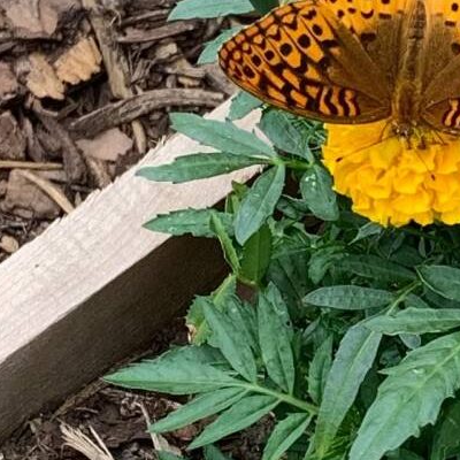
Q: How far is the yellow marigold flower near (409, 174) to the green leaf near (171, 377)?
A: 0.095 metres
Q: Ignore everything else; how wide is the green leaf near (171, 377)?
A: 0.009 metres
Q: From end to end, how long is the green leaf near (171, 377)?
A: 0.034 metres
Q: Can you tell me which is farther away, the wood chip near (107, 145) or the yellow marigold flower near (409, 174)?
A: The wood chip
